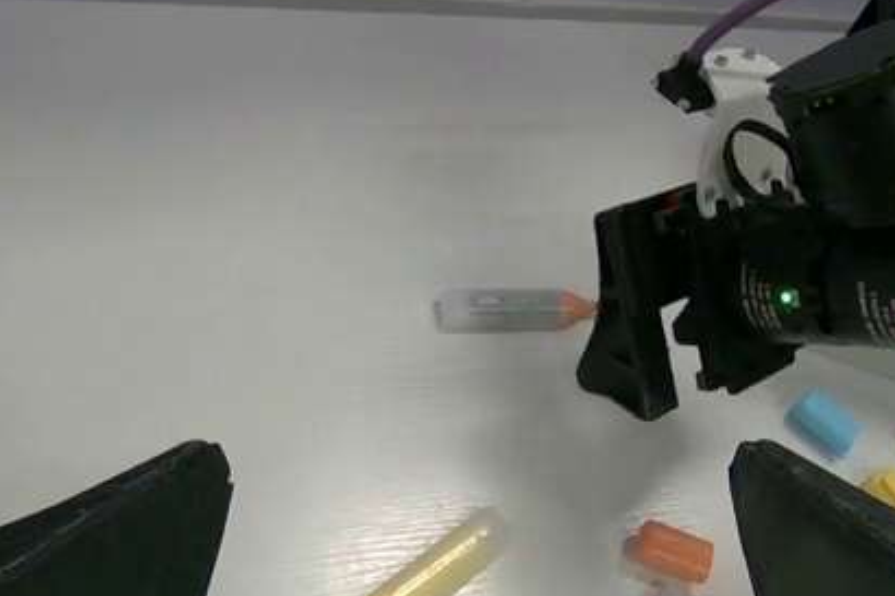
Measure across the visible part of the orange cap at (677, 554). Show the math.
Real span ≈ 4.3 cm
Edges: (635, 537), (710, 567)
Span in pixels = √((710 − 635)² + (567 − 537)²) = 81 px
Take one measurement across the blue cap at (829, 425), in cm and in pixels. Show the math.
Real span ≈ 4.0 cm
Edges: (799, 402), (852, 444)
Span in pixels = √((852 − 799)² + (444 − 402)²) = 68 px
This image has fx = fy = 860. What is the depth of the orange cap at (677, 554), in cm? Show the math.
Depth = focal length × real span / span in pixels = 860 × 4.3 / 81 = 45.7 cm
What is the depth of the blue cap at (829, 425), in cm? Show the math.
Depth = focal length × real span / span in pixels = 860 × 4.0 / 68 = 50.6 cm
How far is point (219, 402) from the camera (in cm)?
44.1
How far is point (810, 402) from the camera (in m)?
0.527
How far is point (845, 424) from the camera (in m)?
0.524
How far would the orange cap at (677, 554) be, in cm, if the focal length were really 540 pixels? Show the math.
Depth = focal length × real span / span in pixels = 540 × 4.3 / 81 = 28.7 cm
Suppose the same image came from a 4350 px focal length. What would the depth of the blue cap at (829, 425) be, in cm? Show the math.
Depth = focal length × real span / span in pixels = 4350 × 4.0 / 68 = 255.9 cm
